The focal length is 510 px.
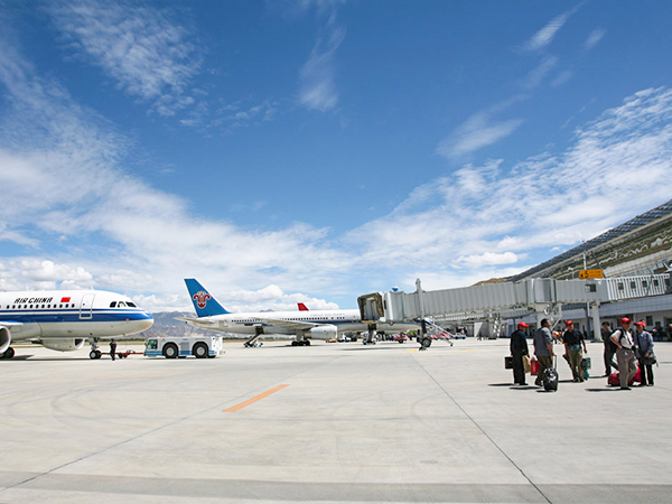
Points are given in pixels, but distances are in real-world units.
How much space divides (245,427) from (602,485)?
17.2 feet

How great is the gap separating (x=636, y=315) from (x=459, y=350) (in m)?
40.6

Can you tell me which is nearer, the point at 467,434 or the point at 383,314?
the point at 467,434

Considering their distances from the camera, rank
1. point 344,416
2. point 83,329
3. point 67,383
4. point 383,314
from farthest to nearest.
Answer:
1. point 383,314
2. point 83,329
3. point 67,383
4. point 344,416

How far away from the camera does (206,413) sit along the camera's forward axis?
9610mm

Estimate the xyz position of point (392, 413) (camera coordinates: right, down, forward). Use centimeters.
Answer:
(104, 299, 940)

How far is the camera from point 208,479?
207 inches

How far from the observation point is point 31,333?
2971 centimetres

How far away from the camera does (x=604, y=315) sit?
76623 mm

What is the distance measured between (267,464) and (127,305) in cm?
2773

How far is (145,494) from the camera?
189 inches

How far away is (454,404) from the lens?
10311 millimetres

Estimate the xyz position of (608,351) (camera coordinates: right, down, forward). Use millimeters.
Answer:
(7380, 2686, 13850)

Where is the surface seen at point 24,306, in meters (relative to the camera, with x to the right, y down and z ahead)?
(-18.44, 3.21, 29.89)

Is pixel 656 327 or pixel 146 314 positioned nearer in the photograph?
pixel 146 314

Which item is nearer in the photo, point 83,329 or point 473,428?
point 473,428

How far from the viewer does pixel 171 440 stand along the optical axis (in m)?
7.21

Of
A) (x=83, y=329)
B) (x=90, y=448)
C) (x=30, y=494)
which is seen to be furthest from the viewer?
(x=83, y=329)

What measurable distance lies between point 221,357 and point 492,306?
21563 mm

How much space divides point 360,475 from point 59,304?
29561mm

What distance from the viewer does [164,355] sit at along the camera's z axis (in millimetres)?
32056

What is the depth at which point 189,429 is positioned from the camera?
805cm

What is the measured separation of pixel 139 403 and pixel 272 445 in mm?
5505
